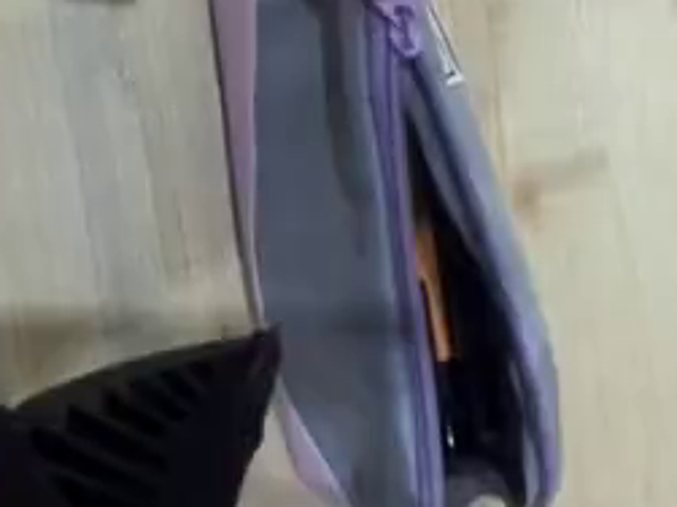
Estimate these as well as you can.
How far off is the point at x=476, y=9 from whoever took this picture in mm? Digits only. 390
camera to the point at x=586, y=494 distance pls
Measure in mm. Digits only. 406
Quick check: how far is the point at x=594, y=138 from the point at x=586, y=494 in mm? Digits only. 151
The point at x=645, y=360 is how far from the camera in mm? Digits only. 412
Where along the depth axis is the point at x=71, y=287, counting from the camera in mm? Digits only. 356
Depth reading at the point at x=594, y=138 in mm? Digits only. 404
